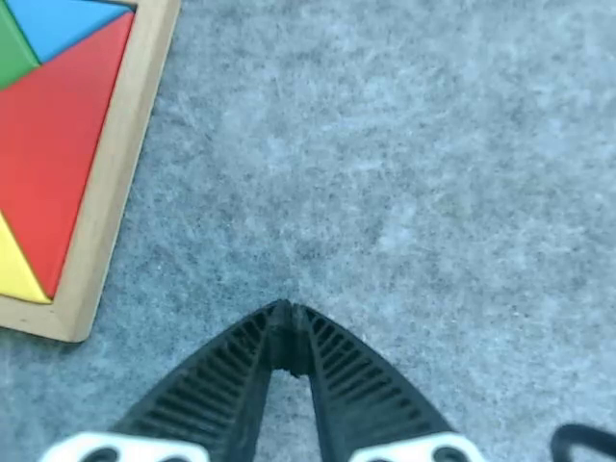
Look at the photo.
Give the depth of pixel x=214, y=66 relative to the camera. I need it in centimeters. 14.7
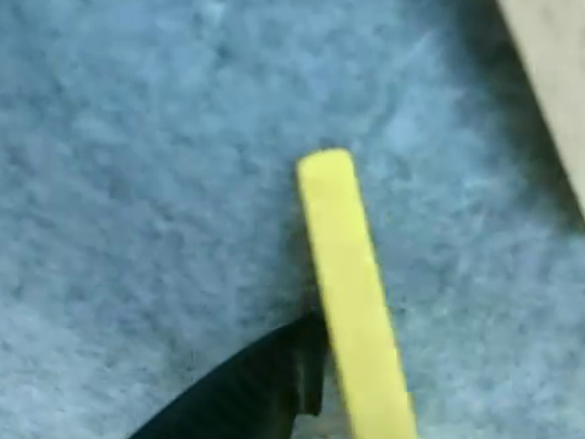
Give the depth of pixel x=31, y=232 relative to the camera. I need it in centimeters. 11.2
